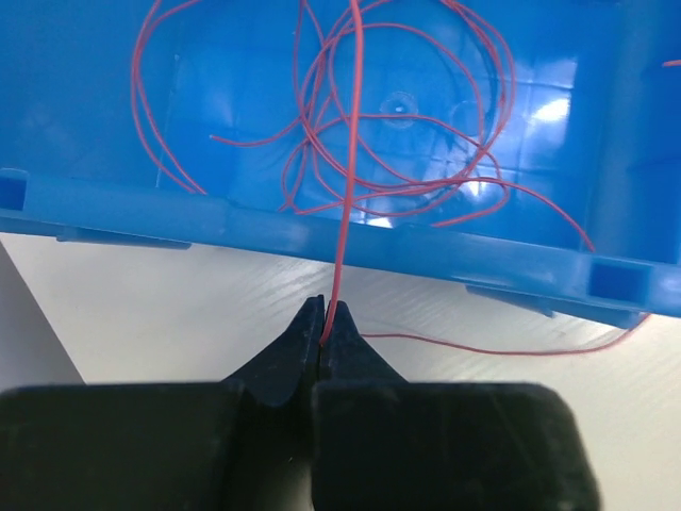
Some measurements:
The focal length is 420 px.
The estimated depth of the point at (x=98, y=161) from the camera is 15 cm.
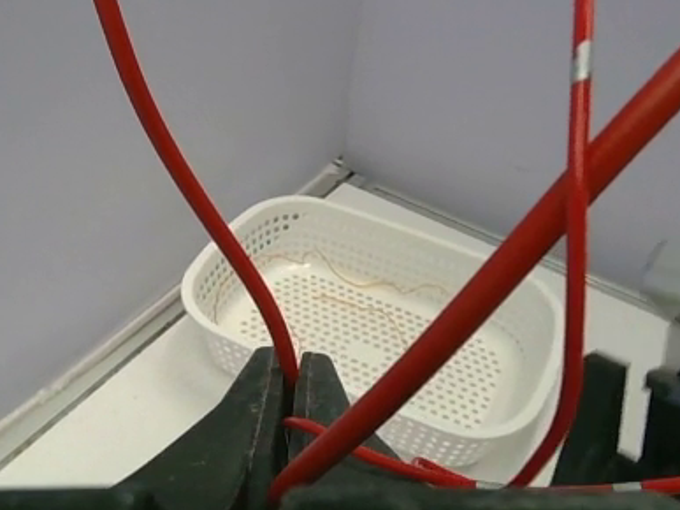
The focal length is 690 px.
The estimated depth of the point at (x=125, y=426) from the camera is 63 cm.
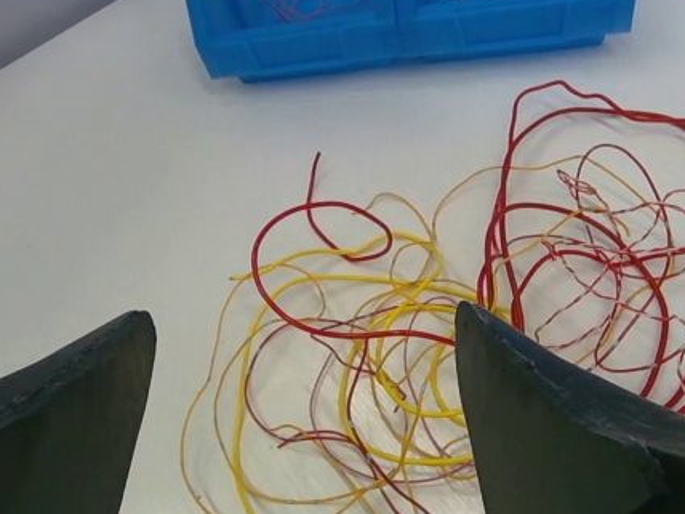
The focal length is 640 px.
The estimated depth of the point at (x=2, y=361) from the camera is 41 cm.
